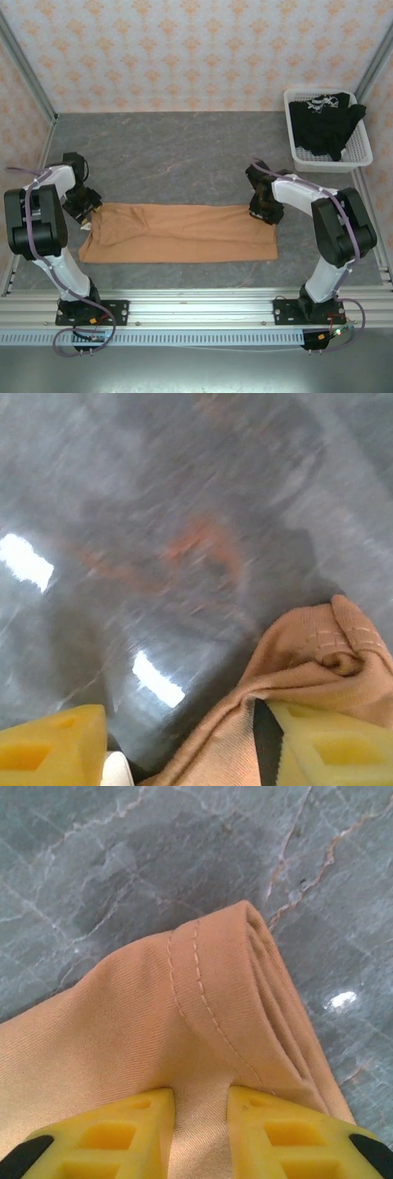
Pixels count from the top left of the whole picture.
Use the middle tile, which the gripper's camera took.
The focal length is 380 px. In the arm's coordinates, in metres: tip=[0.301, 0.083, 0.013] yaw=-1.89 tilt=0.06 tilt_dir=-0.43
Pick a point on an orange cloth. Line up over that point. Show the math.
Orange cloth: pixel (313, 659)
Spot straight below the gripper: (179, 702)
Offset right in the picture ≈ 0.030 m
Offset up in the picture ≈ 0.018 m
Picture right, in the arm's axes = (cos(yaw), sin(yaw)) = (cos(-1.89), sin(-1.89)) = (-0.314, -0.949)
Picture up, in the arm's axes = (-sin(yaw), cos(yaw)) = (0.949, -0.314)
Move = offset right * picture right + offset up * picture up = 0.030 * (-0.314, -0.949) + 0.018 * (0.949, -0.314) = (0.008, -0.034) m
New position = tip + move = (0.301, 0.083) + (0.008, -0.034) = (0.309, 0.049) m
Distance to move = sqrt(0.008^2 + (-0.034)^2) = 0.035 m
Lined up already (within 0.02 m)? 0.035 >= 0.02, so no
